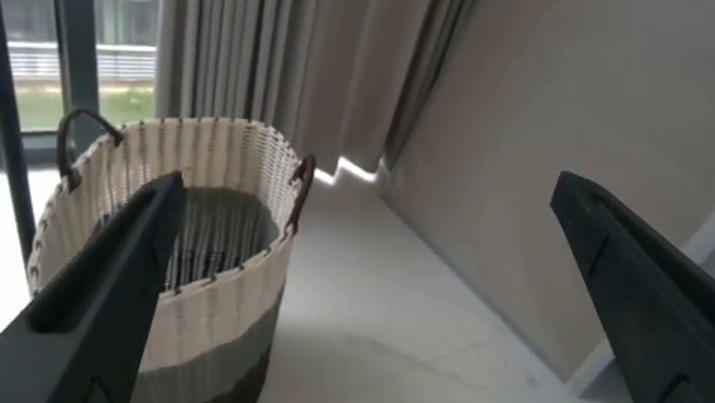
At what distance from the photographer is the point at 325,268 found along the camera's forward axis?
1306mm

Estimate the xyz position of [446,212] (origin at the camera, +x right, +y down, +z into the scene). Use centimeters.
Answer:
(26.3, 3.4, 145.9)

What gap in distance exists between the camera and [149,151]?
2.732ft

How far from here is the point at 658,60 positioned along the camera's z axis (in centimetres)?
105.8

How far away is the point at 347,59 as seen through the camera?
1428 mm

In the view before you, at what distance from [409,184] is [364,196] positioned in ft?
0.529

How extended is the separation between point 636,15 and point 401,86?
63.8 cm

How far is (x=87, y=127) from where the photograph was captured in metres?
1.249

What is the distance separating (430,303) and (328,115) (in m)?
0.639

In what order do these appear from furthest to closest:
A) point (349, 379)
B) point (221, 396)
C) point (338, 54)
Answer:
1. point (338, 54)
2. point (349, 379)
3. point (221, 396)

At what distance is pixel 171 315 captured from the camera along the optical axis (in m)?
0.544

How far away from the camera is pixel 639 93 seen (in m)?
1.085

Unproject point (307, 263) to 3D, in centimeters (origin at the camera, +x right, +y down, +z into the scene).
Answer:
(-13.5, 16.7, 130.0)

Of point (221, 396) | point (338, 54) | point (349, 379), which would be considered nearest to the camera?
point (221, 396)

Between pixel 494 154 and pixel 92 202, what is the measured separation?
39.64 inches

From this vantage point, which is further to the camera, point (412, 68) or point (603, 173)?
point (412, 68)

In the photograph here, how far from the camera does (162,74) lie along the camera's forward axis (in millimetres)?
1167

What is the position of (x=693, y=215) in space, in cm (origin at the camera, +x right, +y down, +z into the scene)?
(67.3, 2.9, 100.8)

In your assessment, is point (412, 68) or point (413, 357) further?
point (412, 68)

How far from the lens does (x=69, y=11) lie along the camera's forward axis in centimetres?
108.1

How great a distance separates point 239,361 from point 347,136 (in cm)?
99.9

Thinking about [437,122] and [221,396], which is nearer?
[221,396]

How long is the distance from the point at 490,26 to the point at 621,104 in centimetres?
43.1
